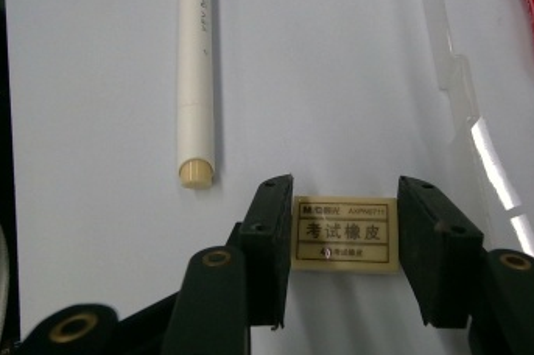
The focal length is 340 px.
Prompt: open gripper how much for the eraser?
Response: 1.8 cm.

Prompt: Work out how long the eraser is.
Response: 2.6 cm.

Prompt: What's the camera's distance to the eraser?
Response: 8.5 cm.

